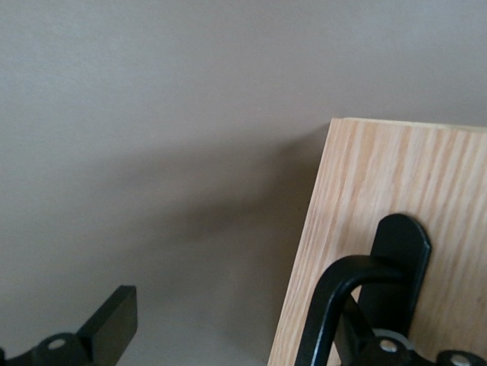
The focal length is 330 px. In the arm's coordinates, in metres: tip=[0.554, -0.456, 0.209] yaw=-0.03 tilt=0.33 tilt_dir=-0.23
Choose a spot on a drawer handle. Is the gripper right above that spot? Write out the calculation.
Drawer handle: pixel (340, 301)
Spot straight below the gripper: (181, 176)
Error right in the image ≈ 0.035 m
Error up in the image ≈ 0.005 m (measured in the arm's xy plane; from this camera angle, the point appears below the landing spot)
Image right, in the arm's axes = (cos(yaw), sin(yaw)) = (cos(-0.03), sin(-0.03)) = (1.000, -0.030)
Image up, in the arm's axes = (-sin(yaw), cos(yaw)) = (0.030, 1.000)
Move = error right · image right + error up · image up = 0.035 · (1.000, -0.030) + 0.005 · (0.030, 1.000) = (0.035, 0.004) m
New position = tip + move = (0.554, -0.456) + (0.035, 0.004) = (0.589, -0.452) m
Distance to move = √(0.035² + 0.004²) = 0.035 m
Lined up (within 0.02 m)? 0.035 ≥ 0.02, so no
